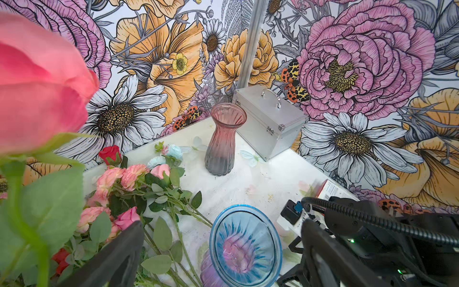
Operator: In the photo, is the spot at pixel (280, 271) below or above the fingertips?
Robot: below
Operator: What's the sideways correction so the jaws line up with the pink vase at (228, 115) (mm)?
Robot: right by 11 mm
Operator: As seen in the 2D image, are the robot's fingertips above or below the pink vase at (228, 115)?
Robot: below
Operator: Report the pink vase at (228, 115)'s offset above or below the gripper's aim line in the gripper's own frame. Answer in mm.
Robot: down by 57 mm
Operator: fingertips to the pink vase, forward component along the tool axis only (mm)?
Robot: approximately 361 mm
